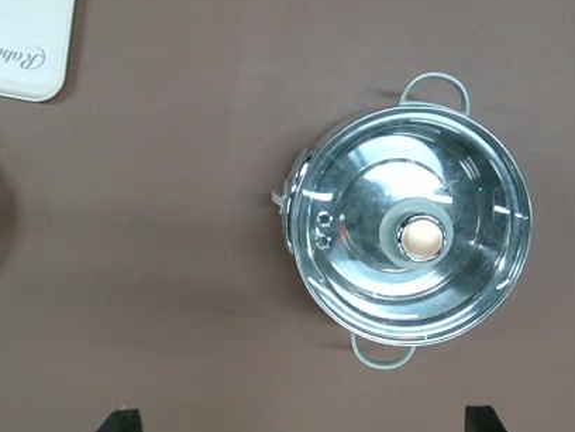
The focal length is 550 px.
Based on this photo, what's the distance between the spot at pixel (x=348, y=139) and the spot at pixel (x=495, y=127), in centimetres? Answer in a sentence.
From the spot at pixel (x=348, y=139) to the spot at pixel (x=495, y=127) it is 22.6 centimetres.
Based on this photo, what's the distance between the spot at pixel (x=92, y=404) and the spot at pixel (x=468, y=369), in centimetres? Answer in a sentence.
From the spot at pixel (x=92, y=404) to the spot at pixel (x=468, y=369) it is 48.3 centimetres.
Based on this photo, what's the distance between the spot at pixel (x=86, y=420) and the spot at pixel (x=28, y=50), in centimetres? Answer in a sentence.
From the spot at pixel (x=86, y=420) to the spot at pixel (x=28, y=50) it is 45.6 centimetres.
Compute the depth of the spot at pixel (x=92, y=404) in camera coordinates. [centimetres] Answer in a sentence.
From where the picture was taken, the spot at pixel (x=92, y=404) is about 71.3 centimetres away.
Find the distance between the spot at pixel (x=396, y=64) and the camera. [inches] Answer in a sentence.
The camera sees the spot at pixel (x=396, y=64) at a depth of 25.3 inches.
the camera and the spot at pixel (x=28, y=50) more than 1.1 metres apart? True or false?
False
